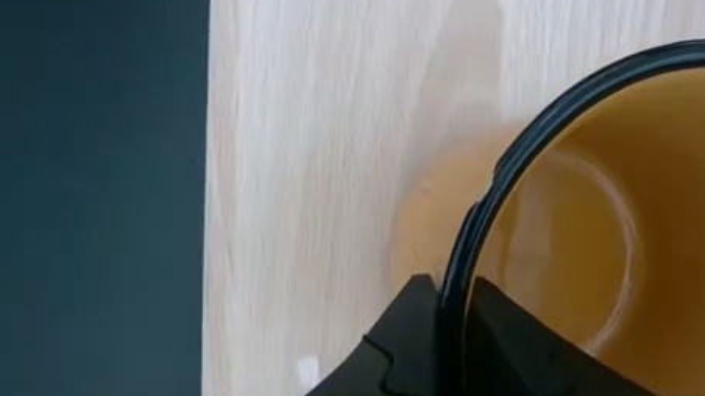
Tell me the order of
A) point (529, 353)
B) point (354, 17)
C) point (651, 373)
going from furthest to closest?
point (354, 17)
point (651, 373)
point (529, 353)

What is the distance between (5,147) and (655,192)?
23.4cm

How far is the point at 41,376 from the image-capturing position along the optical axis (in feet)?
0.70

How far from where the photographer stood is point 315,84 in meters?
0.20

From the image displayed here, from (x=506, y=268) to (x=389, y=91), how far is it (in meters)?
0.09

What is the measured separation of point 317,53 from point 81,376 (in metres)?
0.16

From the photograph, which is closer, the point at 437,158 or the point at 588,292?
the point at 588,292

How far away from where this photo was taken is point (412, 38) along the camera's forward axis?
0.20m

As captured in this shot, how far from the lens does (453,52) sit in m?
0.20

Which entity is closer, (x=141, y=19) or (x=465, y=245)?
(x=465, y=245)

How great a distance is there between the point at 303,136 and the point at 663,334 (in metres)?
0.14

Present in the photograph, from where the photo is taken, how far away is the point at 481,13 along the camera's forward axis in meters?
0.20

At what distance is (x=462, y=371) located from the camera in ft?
0.28

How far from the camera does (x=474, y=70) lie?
0.656ft

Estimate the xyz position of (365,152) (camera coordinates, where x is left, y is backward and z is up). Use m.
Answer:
(-0.006, -0.202, 0.018)

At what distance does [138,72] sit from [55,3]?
38mm

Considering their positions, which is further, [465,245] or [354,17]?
[354,17]

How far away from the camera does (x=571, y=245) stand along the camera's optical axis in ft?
0.51

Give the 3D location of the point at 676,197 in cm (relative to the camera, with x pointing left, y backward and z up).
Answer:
(-9.3, -13.6, 0.0)

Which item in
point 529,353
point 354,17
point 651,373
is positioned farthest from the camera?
point 354,17

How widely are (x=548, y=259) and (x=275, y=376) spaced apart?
0.389ft

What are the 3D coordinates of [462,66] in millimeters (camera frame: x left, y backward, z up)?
(-44, -200, 52)

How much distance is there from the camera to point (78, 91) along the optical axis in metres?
0.21
